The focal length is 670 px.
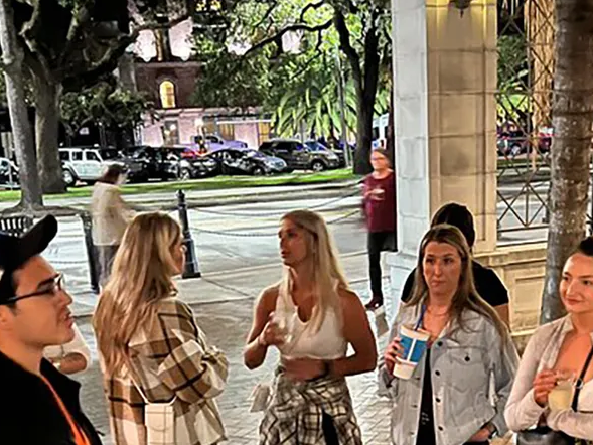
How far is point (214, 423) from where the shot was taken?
2999mm

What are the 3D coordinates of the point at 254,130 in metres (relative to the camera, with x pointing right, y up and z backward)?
(-2.99, 6.61, -48.71)

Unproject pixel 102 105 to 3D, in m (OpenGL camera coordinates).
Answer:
(-8.87, 5.38, -31.67)

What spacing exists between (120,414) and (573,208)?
3.39 meters

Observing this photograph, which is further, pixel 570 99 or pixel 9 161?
pixel 9 161

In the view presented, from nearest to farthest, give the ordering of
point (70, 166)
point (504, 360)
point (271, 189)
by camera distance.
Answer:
point (504, 360) < point (271, 189) < point (70, 166)

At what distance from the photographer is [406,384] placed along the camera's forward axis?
2.85 metres

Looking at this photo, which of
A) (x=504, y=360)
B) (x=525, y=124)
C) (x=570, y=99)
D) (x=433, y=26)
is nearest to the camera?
(x=504, y=360)

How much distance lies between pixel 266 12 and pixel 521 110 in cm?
2055

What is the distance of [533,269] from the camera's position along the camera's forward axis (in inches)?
260

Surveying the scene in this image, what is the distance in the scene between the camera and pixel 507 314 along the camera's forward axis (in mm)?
3460

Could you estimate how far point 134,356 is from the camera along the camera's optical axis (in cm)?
275

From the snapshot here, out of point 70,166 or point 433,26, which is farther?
point 70,166

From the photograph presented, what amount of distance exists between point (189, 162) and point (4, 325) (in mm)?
29620

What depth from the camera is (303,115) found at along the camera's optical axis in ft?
126

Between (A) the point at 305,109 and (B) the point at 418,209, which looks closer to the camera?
(B) the point at 418,209

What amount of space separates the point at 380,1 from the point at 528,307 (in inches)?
355

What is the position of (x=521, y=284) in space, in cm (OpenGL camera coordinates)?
(226, -62, -661)

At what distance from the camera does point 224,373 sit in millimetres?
2944

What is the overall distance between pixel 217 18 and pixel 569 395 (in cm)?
2877

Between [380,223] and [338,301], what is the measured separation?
13.9 ft

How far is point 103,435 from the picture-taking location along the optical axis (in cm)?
524

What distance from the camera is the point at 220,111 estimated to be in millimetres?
45296
